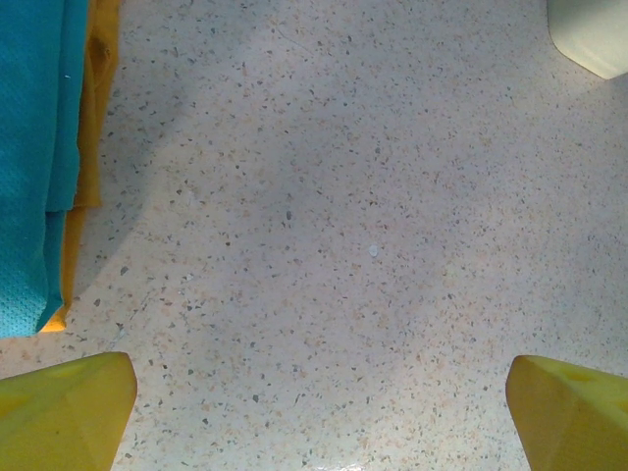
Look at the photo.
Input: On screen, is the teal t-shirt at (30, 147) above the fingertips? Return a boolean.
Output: true
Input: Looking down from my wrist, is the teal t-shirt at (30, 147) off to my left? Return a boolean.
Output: true
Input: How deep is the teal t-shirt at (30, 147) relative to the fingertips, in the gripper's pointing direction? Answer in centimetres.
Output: 5.5 cm
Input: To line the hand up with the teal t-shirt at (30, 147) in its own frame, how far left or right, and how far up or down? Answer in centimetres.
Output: 9.6 cm left, then 4.2 cm up
